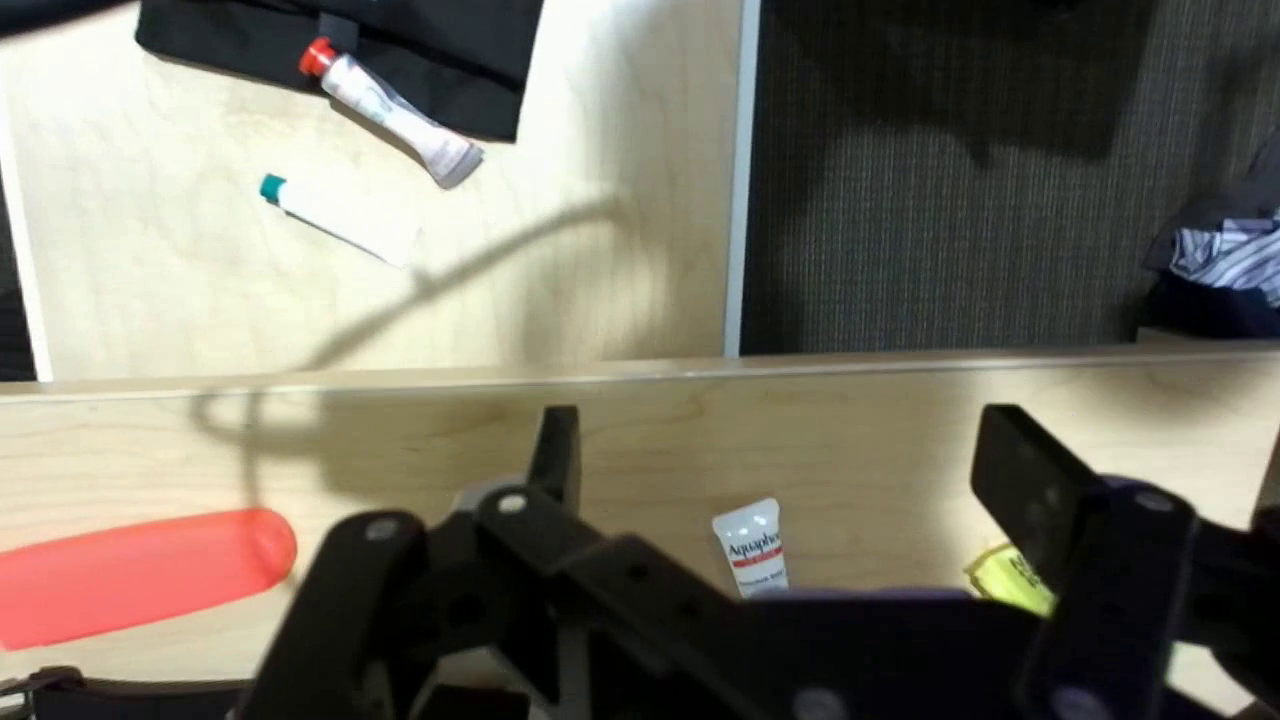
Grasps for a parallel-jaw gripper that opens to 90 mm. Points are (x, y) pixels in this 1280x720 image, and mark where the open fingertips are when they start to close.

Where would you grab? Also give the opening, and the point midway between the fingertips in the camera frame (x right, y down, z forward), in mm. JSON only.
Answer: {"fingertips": [[276, 249], [335, 149]], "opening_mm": 56, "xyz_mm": [-159, -76, 345]}

